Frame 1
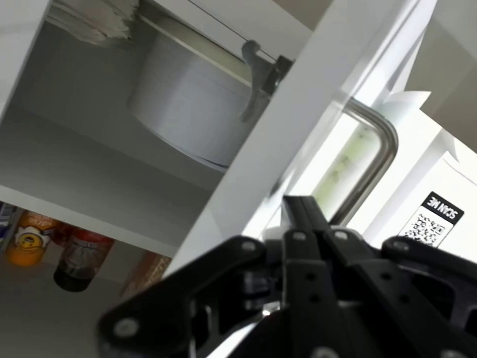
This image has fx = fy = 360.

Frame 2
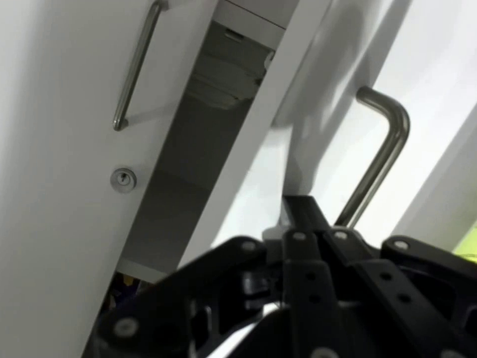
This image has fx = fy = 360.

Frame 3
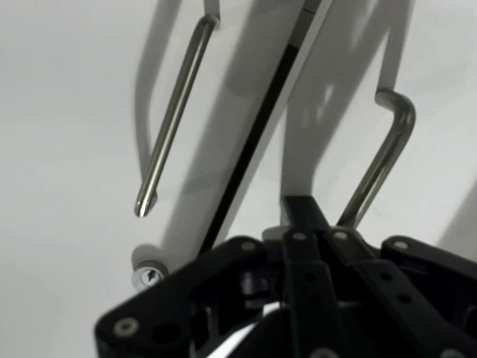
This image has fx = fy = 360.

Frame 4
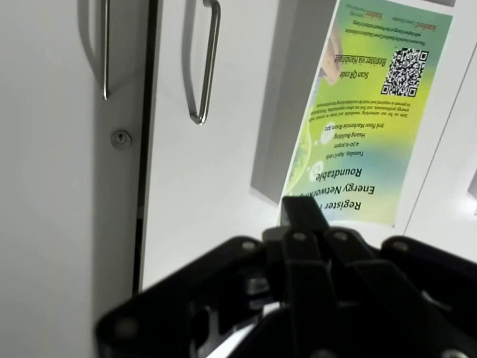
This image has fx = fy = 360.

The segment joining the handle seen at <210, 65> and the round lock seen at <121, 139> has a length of 5.0 inches.
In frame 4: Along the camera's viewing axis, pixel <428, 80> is 17.6 inches out.
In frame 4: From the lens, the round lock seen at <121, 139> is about 15.8 inches away.
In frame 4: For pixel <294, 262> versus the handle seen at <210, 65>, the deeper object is the handle seen at <210, 65>.
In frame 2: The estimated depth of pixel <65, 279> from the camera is 14.2 inches.
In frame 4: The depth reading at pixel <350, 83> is 16.6 inches.
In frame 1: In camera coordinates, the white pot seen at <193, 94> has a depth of 18.5 inches.
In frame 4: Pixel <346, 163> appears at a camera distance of 18.1 inches.
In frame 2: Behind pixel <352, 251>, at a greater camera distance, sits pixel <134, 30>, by 6.7 inches.
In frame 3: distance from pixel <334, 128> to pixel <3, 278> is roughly 9.0 inches
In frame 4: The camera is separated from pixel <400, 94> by 17.5 inches.
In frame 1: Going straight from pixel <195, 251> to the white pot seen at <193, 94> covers 13.0 inches.
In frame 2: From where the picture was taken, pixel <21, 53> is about 11.6 inches away.
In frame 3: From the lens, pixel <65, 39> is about 7.3 inches away.
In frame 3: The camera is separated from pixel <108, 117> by 7.8 inches.
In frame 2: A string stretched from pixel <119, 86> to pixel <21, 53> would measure 3.2 inches.
